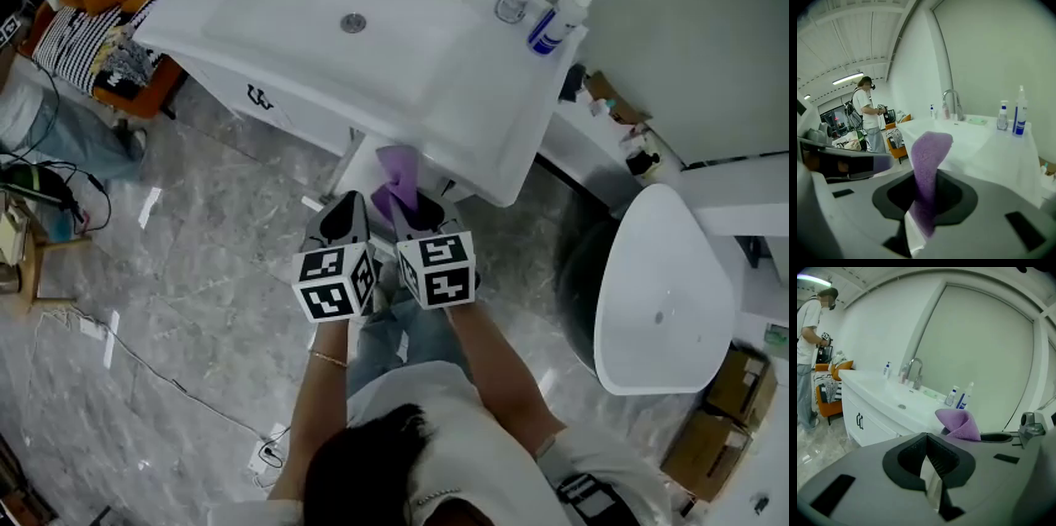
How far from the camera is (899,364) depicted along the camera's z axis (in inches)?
30.48

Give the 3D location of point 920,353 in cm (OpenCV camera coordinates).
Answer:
(-7.1, -53.5, 86.6)

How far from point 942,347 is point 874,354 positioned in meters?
0.89

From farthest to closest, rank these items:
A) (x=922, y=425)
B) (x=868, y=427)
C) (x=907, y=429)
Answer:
(x=868, y=427) > (x=907, y=429) > (x=922, y=425)

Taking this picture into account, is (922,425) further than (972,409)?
No

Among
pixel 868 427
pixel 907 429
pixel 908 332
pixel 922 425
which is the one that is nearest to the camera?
pixel 922 425

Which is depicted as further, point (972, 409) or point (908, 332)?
point (972, 409)

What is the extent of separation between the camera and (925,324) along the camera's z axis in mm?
757

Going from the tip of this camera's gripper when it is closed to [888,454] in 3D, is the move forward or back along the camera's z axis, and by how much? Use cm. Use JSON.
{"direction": "back", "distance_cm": 6.4}

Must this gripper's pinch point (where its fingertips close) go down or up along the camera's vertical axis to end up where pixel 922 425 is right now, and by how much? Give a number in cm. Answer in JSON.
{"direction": "down", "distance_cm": 4.5}

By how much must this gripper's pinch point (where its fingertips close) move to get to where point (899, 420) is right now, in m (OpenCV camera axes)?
(-0.106, 0.039, 0.155)

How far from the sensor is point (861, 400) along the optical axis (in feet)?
1.21

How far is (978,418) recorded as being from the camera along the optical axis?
0.83 meters

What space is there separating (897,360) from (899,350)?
11.2cm

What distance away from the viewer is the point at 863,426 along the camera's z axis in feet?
1.37

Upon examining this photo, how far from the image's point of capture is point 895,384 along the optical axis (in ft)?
2.21

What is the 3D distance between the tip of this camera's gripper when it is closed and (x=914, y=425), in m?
0.15

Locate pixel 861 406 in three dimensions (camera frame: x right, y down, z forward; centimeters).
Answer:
(-38.8, 6.1, 37.7)

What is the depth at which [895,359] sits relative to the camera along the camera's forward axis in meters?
0.77

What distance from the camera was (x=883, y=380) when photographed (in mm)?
653

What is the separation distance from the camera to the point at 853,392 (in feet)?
1.24

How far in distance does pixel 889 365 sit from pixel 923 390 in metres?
0.44

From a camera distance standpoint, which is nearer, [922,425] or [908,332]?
[922,425]

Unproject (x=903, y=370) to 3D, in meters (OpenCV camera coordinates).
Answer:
(-0.204, -0.233, 0.659)

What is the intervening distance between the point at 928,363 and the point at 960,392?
1.653ft

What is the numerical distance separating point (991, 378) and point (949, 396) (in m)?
0.60

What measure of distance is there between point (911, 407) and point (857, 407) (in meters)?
0.39
